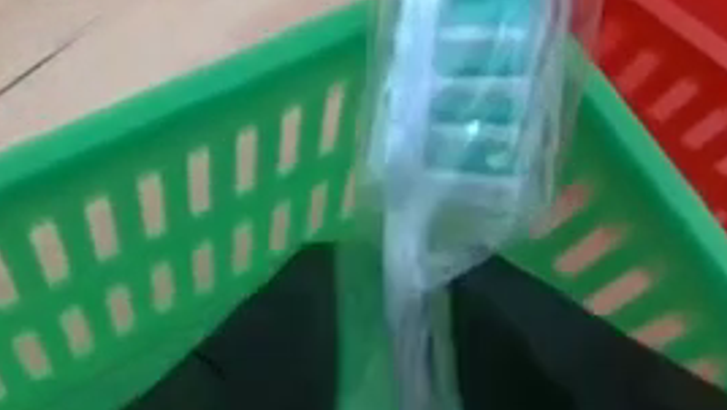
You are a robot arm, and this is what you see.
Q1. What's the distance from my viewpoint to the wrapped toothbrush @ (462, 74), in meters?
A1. About 0.10 meters.

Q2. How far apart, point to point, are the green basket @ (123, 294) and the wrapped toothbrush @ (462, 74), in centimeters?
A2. Roughly 6 centimeters.

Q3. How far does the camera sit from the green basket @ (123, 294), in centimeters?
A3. Estimated at 13 centimeters.

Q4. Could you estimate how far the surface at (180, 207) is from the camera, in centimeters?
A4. Somewhere near 12 centimeters.

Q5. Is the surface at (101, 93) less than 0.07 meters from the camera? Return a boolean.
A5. False

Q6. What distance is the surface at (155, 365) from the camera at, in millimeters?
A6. It's about 145 millimeters away.

